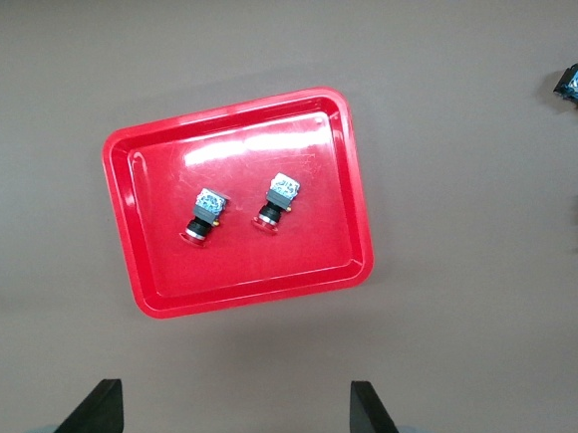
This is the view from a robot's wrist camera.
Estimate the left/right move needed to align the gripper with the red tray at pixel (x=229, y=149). Left by 3.5 cm
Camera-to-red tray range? 52.9 cm
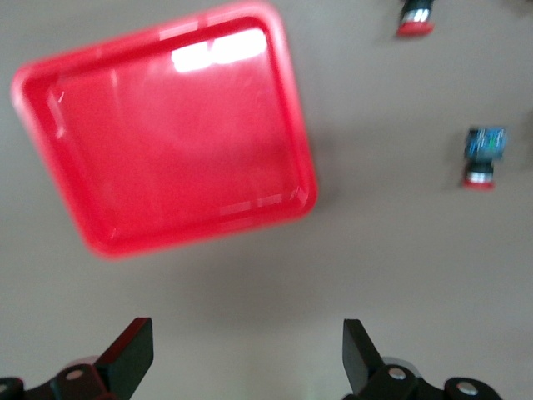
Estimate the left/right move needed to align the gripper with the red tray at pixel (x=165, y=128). Left by 12.6 cm
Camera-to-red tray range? 42.2 cm
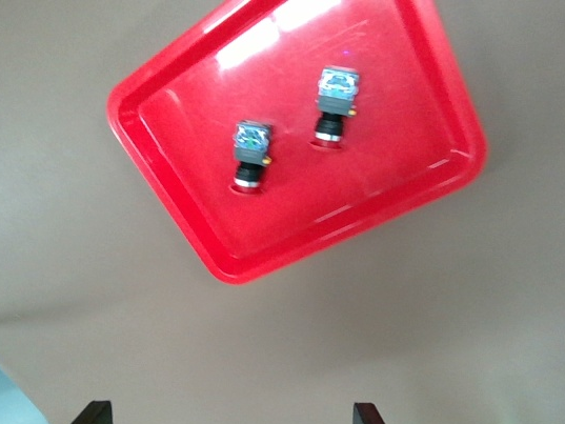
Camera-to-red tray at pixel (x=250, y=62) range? 41.6 cm
